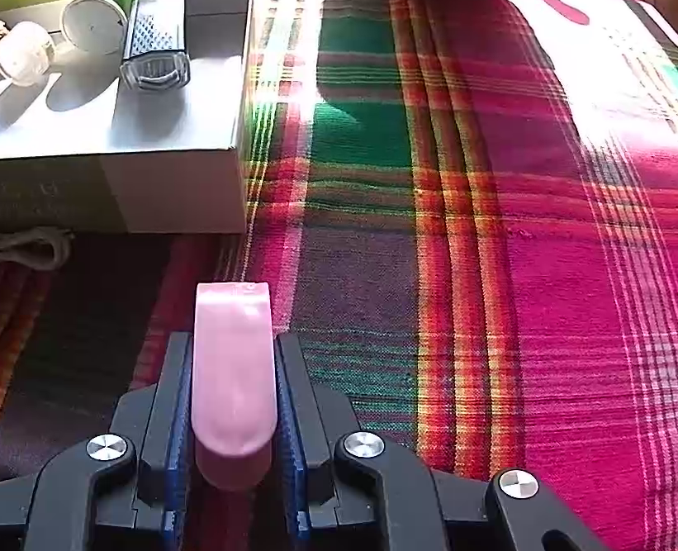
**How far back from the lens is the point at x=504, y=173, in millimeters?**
Roughly 179 mm.

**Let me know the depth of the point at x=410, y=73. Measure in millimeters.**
Approximately 210 mm.

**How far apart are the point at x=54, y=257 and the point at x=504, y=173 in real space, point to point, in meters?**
roughly 0.160 m

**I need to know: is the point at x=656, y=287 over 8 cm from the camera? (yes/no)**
Yes.

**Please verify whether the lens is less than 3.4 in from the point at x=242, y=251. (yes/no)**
No.

